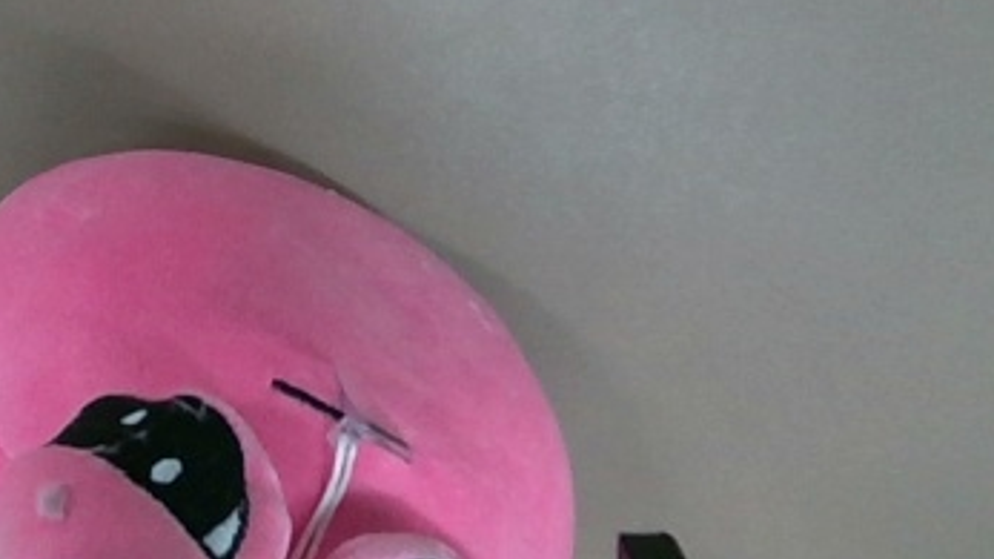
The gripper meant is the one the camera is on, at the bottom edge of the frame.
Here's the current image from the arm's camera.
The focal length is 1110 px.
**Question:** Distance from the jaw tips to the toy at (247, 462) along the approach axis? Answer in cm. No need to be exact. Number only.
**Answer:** 4

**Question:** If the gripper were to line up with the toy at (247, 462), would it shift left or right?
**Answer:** left

